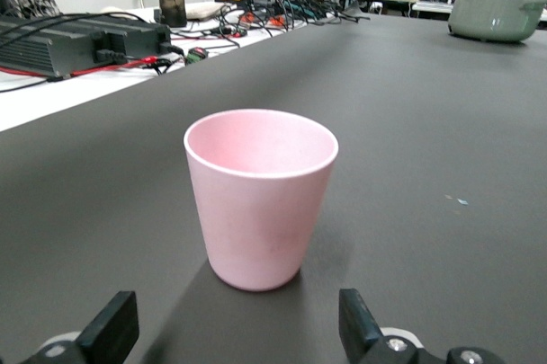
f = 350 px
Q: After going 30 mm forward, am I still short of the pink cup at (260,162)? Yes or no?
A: Yes
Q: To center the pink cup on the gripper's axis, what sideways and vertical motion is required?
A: Right by 9 mm and up by 70 mm
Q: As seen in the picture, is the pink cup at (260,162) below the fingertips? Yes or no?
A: No
